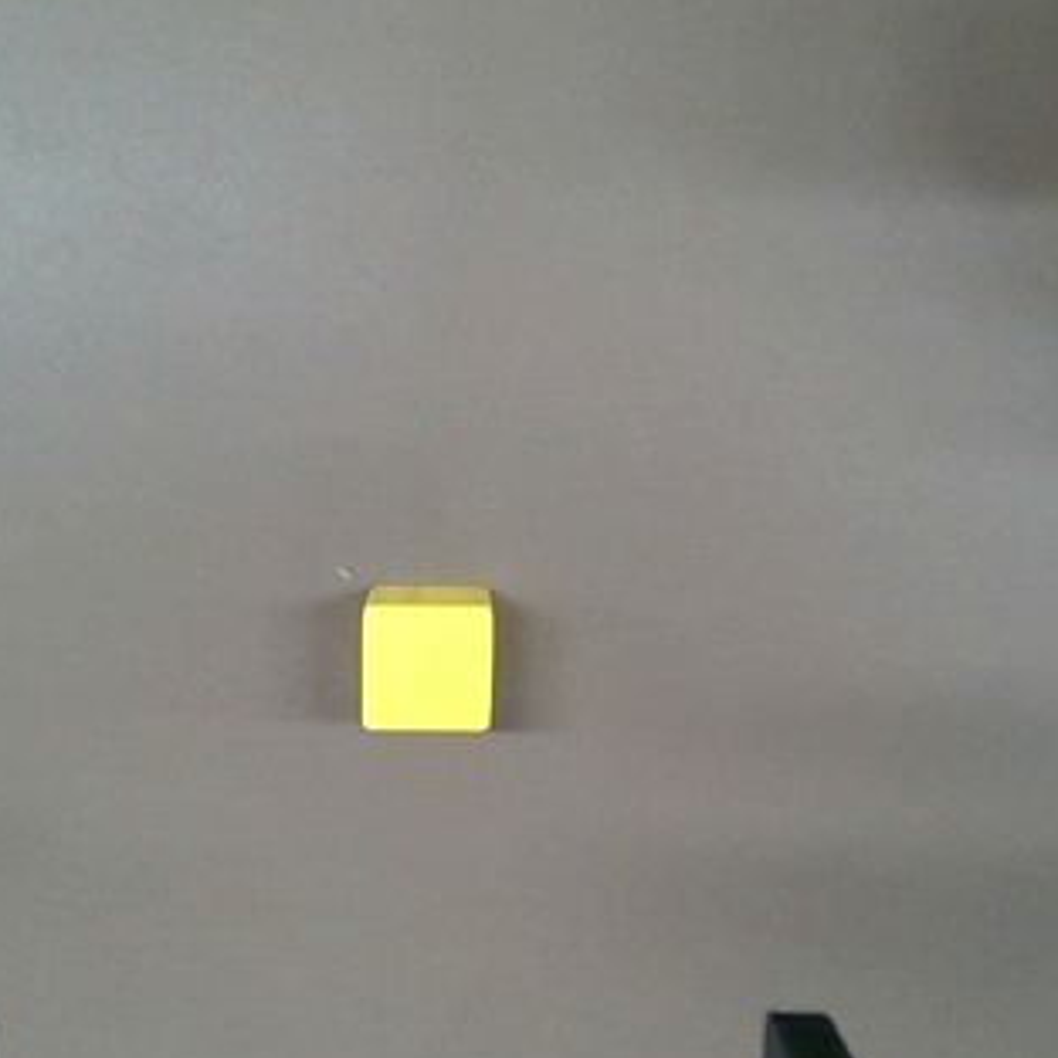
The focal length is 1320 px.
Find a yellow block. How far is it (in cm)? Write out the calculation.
Pixel: (425, 632)
Endpoints: (428, 588), (428, 730)
Size in the image = 730 - 588 = 142 px
True size ≈ 5.6 cm
Distance from the camera = focal length × true size / size in the image = 1320 × 5.6 / 142 = 52.1 cm
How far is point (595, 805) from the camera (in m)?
0.564
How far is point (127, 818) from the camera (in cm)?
56.9
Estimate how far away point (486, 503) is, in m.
0.545
